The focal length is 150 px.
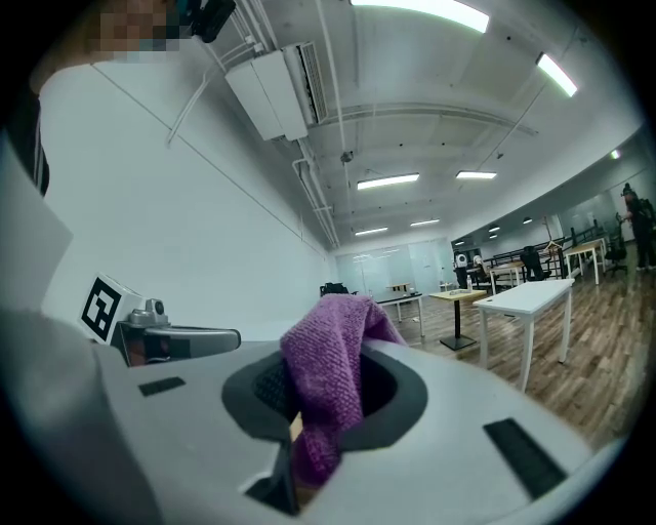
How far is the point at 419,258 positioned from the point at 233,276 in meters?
5.649

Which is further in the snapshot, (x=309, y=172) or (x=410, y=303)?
(x=410, y=303)

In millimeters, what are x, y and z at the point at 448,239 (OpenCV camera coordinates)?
(4333, -738, 4605)

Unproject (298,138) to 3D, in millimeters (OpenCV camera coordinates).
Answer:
(-324, -1460, 1566)

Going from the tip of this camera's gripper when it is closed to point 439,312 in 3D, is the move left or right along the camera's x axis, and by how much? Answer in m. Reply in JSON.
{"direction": "right", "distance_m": 2.840}

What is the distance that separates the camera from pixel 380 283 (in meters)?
5.313

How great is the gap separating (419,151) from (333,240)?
3.607 metres

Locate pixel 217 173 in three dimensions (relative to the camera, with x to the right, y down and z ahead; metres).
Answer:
(-0.884, -0.709, 1.017)

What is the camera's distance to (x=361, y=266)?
5.475 m

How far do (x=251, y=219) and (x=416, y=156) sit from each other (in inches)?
147.39

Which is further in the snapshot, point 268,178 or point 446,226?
point 446,226

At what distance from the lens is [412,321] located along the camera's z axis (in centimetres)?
311.6

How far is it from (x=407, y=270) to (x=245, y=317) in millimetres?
5333

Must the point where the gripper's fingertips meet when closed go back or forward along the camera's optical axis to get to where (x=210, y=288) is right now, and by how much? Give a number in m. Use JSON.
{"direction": "forward", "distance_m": 0.765}

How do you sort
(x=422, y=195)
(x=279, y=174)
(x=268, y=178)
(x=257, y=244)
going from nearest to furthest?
(x=257, y=244) → (x=268, y=178) → (x=279, y=174) → (x=422, y=195)

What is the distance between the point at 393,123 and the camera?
6.706 feet

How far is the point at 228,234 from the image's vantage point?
1.119 metres

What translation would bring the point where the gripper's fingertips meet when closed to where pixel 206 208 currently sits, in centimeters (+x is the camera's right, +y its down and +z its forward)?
(-83.8, -41.9, 80.0)

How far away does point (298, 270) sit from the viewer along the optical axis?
268.6cm

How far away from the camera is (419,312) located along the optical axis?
2333mm

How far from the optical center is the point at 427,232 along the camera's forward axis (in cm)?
488.5

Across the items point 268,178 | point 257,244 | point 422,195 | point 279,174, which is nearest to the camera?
point 257,244

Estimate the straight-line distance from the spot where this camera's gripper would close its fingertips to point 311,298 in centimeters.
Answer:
312.4

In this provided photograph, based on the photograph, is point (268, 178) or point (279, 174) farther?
point (279, 174)

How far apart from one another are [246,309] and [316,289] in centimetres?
252.7

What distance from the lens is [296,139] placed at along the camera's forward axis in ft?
5.303

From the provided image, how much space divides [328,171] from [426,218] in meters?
3.928
